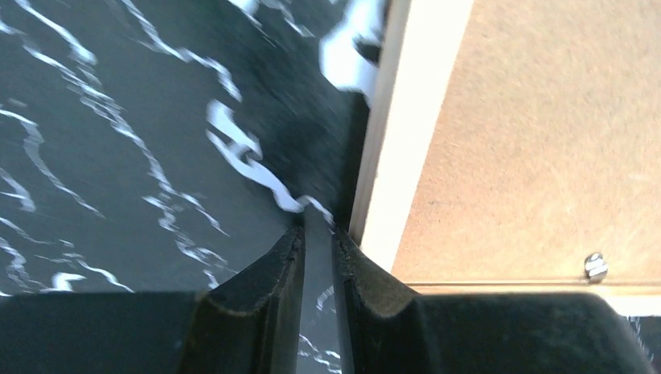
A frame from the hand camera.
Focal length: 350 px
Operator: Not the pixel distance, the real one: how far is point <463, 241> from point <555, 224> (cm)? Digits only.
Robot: 4.2
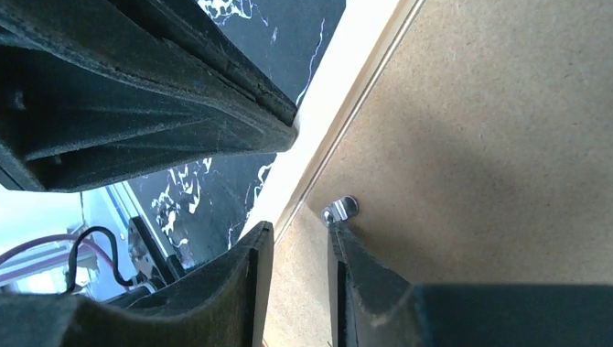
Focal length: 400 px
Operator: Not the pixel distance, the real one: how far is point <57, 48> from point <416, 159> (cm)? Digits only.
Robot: 9.2
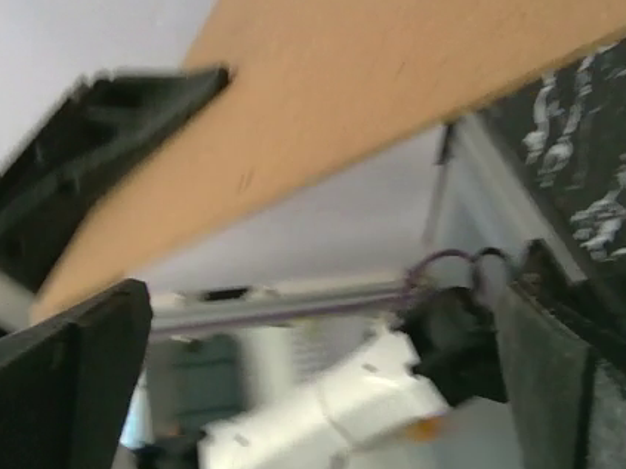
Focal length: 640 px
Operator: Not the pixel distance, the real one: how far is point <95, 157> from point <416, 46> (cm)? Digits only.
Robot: 16.0
